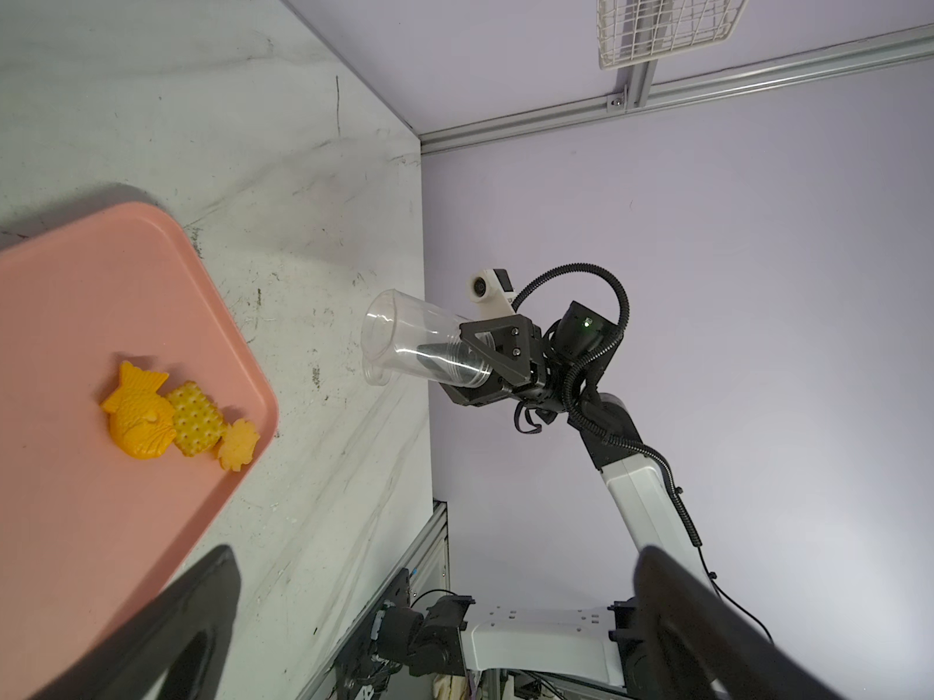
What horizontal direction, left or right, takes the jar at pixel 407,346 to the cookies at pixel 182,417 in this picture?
left
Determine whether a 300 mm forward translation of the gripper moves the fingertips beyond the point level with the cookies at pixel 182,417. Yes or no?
yes
